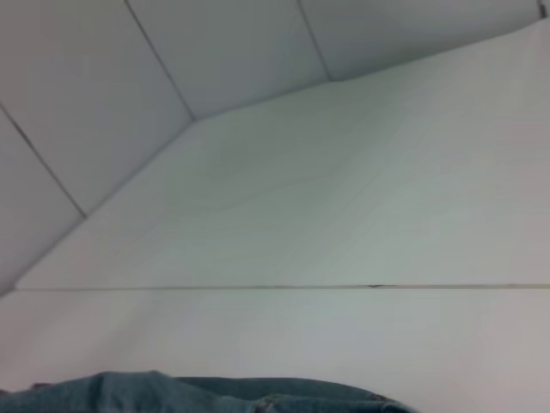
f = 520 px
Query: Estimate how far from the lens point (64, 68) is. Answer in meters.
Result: ~0.999 m.
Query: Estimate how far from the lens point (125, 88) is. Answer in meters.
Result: ~1.104 m.
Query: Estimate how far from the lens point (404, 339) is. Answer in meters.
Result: ~0.415 m.
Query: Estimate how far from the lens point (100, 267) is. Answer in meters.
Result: ~0.807 m.
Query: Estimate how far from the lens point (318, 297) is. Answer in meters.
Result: ~0.505 m.
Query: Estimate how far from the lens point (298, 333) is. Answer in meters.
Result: ~0.476 m.
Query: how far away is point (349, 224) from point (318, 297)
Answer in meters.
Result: ~0.115 m.
